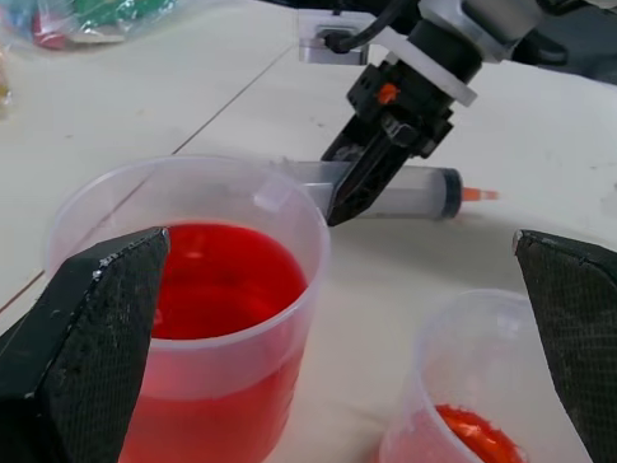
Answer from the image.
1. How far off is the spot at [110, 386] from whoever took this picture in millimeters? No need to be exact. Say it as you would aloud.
seventy-two millimetres
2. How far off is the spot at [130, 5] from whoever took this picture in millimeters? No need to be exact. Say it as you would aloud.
five hundred ten millimetres
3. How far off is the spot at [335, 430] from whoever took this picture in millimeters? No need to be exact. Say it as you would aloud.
two hundred twenty-seven millimetres
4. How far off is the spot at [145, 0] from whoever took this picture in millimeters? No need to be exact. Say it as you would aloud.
five hundred twenty-five millimetres
